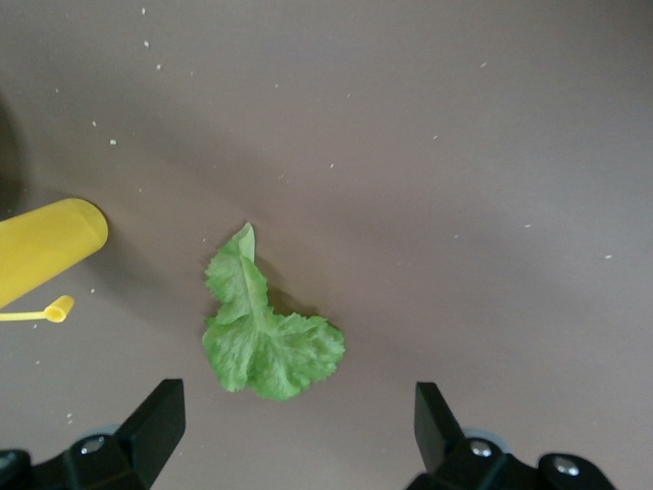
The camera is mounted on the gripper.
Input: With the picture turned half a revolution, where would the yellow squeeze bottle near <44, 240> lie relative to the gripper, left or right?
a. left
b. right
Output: b
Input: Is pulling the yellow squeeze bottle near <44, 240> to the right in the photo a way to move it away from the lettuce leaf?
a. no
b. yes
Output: a
